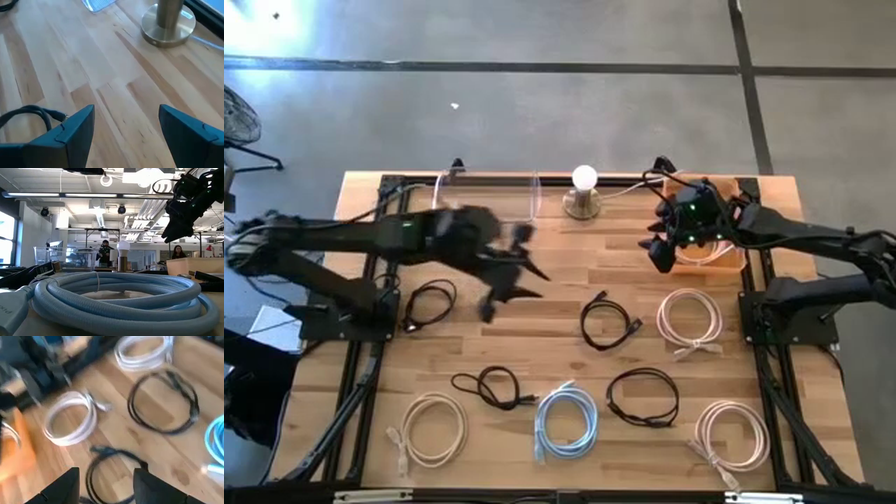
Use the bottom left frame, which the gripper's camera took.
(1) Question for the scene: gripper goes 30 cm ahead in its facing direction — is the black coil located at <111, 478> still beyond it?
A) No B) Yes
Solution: A) No
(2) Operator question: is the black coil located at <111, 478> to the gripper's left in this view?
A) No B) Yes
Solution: A) No
